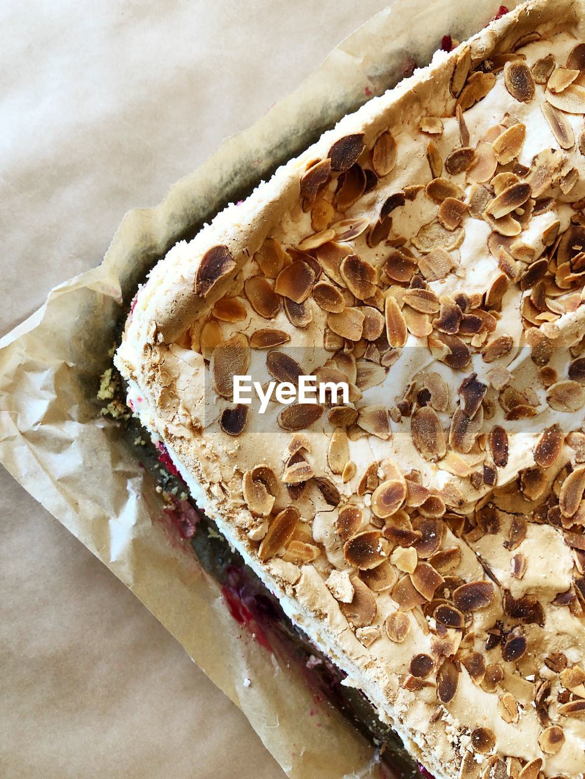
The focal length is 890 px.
<question>Longest visible extent of the browned almond at (229, 364)?
[1] 2.2 cm
[2] 4.7 cm</question>
<answer>1</answer>
<question>Tell me the width of the browned almond at (229, 364) in the real world.</question>
<answer>1.3 cm</answer>
<question>i need the depth for the browned almond at (229, 364)
[1] 117.3 cm
[2] 59.3 cm
[3] 232.1 cm
[4] 30.0 cm</question>
<answer>4</answer>
